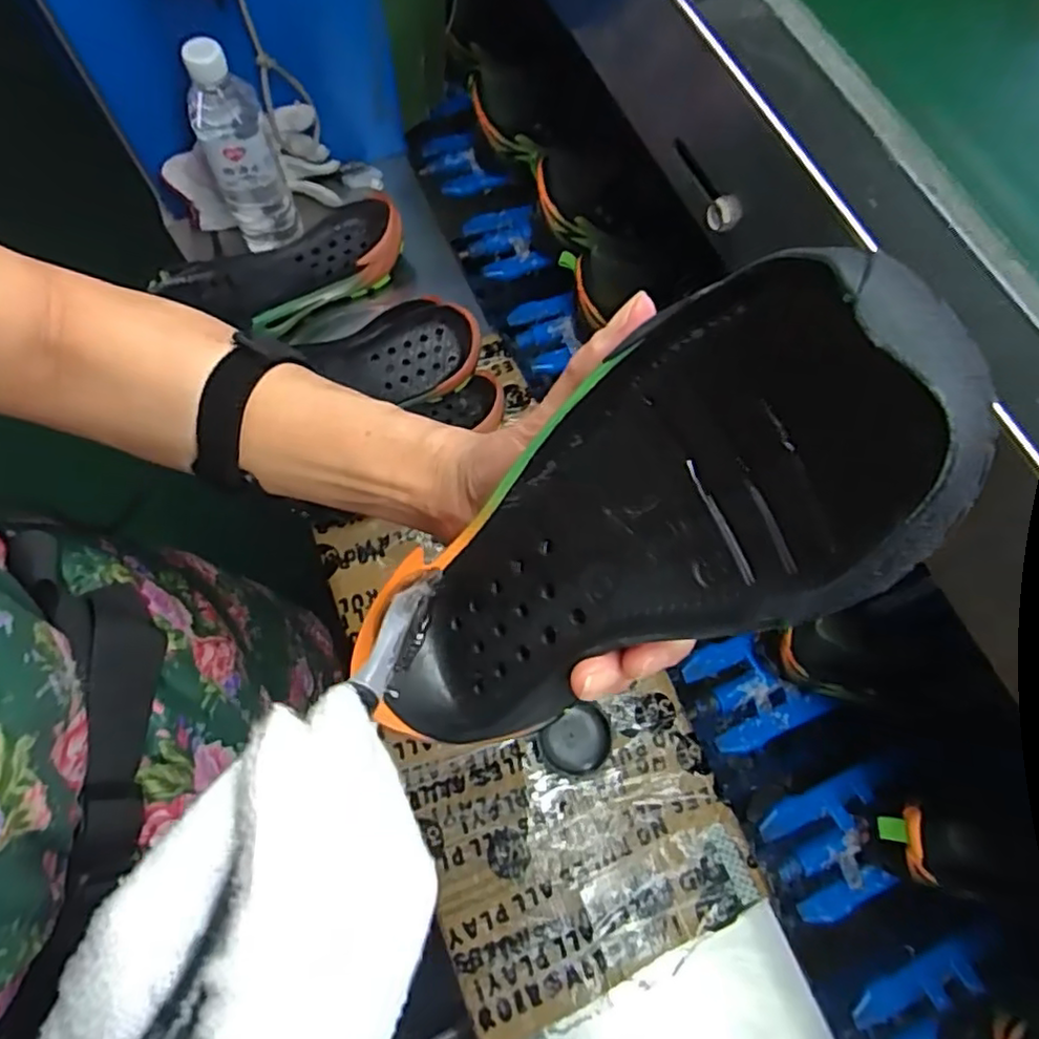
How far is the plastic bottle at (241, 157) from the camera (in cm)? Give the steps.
Edge pixels: (193, 37), (280, 247)
True span ≈ 21.6 cm
Apparent span = √((280 - 193)² + (247 - 37)²) = 227 px
Focal length ≈ 670 px
Depth = focal length × true span / apparent span = 670 × 21.6 / 227 = 63.8 cm
